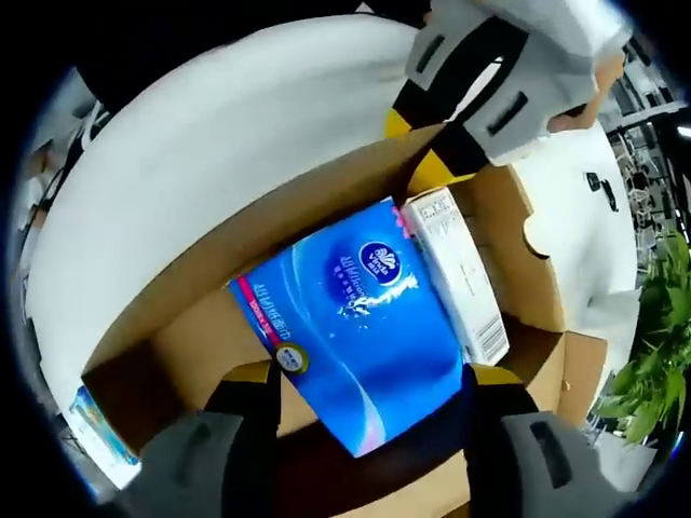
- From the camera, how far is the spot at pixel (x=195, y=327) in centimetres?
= 13.9
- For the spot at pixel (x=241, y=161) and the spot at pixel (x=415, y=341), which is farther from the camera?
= spot at pixel (x=241, y=161)
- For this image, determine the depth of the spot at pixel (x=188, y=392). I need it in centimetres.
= 13.2
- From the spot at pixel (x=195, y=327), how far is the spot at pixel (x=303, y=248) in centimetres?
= 12.3
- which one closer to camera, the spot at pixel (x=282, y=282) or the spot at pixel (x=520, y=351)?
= spot at pixel (x=282, y=282)
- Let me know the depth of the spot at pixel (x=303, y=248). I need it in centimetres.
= 10.2
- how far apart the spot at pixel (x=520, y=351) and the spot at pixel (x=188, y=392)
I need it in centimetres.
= 26.9
